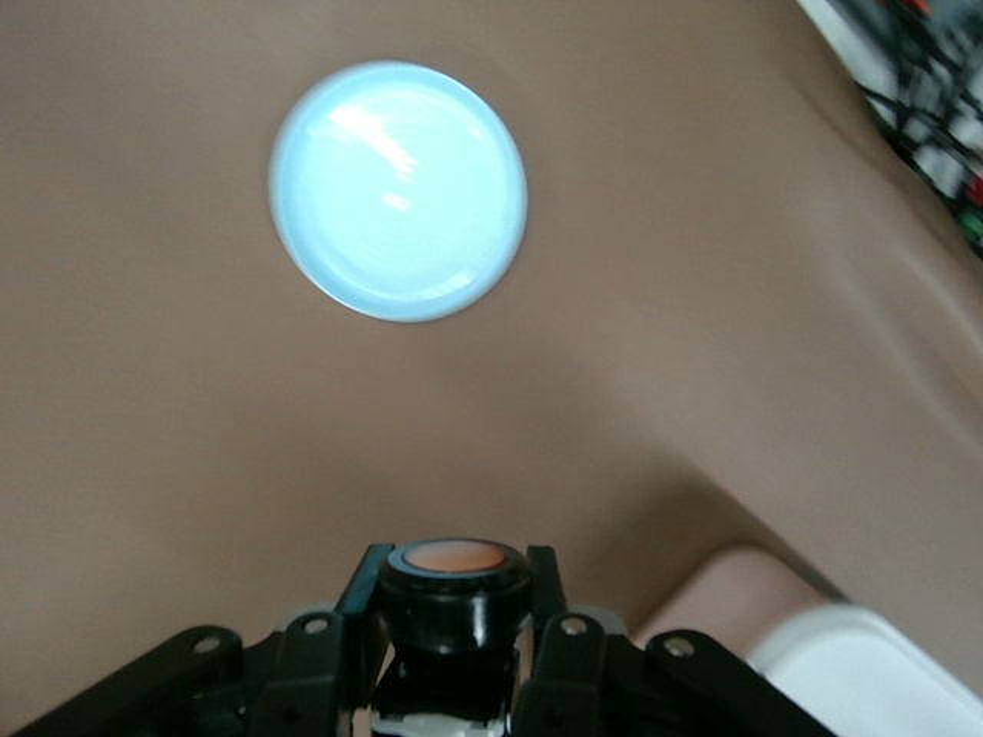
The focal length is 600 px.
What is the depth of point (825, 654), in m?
0.415
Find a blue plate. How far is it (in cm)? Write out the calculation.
Position in the image: (398, 192)
Opposite edges: (304, 98), (492, 286)
Apparent span = sqrt((492 - 304)^2 + (286 - 98)^2) = 266 px
True span ≈ 19.3 cm
Distance = focal length * true span / apparent span = 600 * 19.3 / 266 = 43.5 cm
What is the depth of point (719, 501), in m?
0.551
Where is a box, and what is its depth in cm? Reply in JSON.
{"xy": [883, 668], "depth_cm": 42.3}
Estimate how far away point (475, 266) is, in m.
0.471
